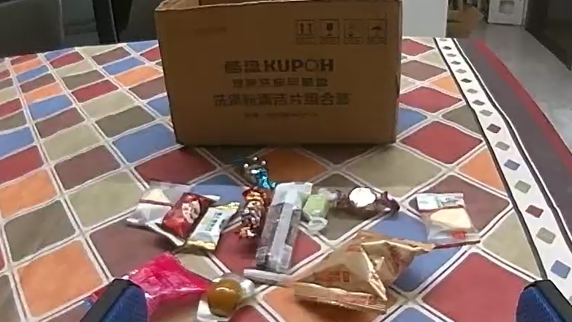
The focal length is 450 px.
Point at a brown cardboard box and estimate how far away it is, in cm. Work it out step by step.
Pixel: (274, 61)
Edge pixels: (162, 62), (399, 59)
Size in pixels = √((399 - 162)² + (62 - 59)²) = 237 px
True size ≈ 22.5 cm
Distance = focal length × true size / size in pixels = 450 × 22.5 / 237 = 42.7 cm
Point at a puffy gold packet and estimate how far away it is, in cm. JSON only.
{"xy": [352, 276], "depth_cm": 27.0}
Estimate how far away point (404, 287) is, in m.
0.299
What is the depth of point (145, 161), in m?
0.443
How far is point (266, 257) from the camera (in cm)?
30.8
